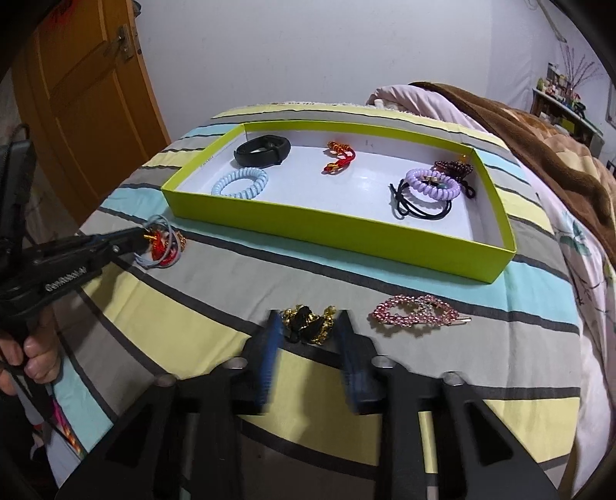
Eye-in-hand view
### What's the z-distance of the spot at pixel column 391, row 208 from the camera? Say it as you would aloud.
eighteen centimetres

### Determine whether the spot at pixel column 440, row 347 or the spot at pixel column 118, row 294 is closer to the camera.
the spot at pixel column 440, row 347

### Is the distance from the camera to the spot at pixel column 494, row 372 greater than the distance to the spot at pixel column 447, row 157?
no

